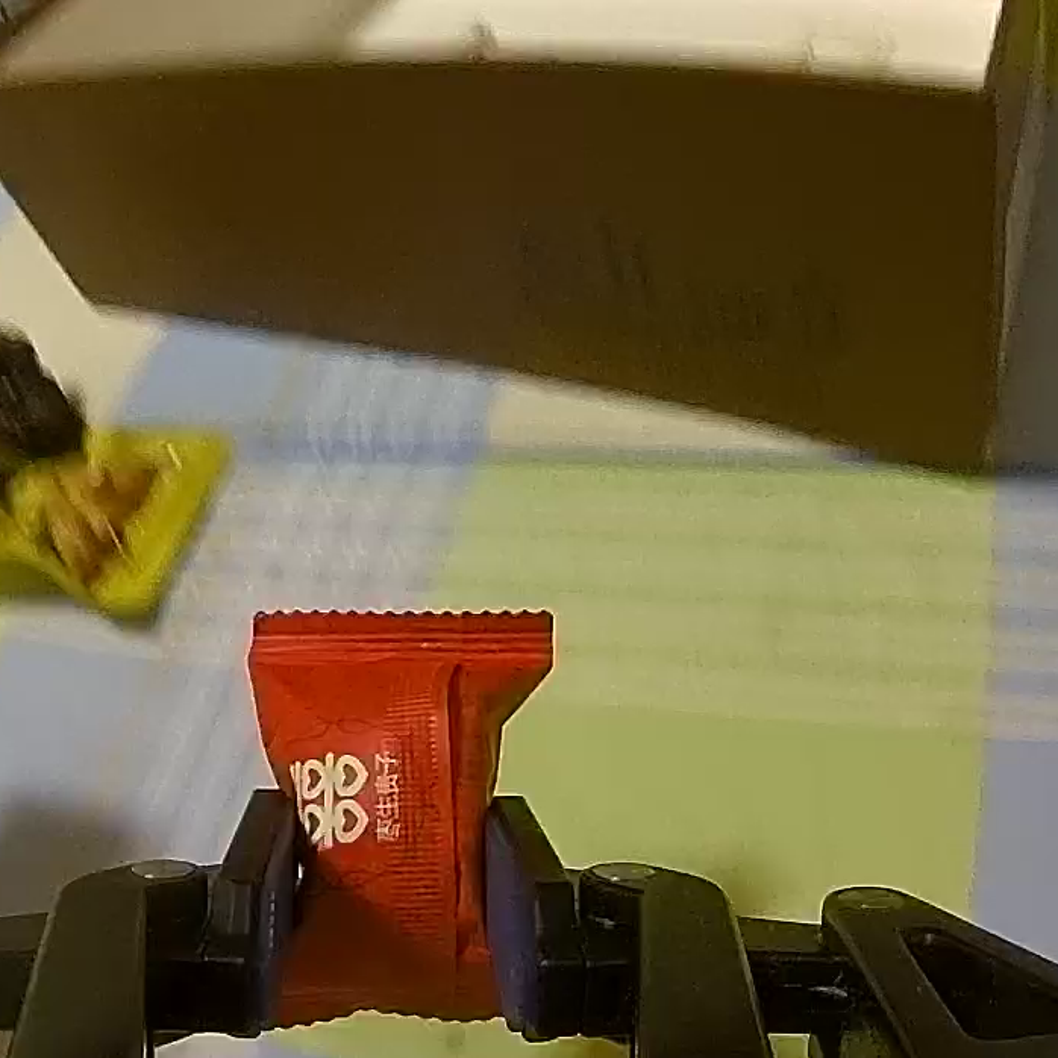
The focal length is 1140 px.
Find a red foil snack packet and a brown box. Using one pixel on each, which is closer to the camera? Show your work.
Red foil snack packet: pixel (376, 710), depth ~ 14.6 cm
Brown box: pixel (646, 73), depth ~ 21.6 cm
Comparison: 14.6 < 21.6
Closer: red foil snack packet
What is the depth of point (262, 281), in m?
0.363
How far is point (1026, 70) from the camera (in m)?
0.226
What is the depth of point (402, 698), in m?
0.146
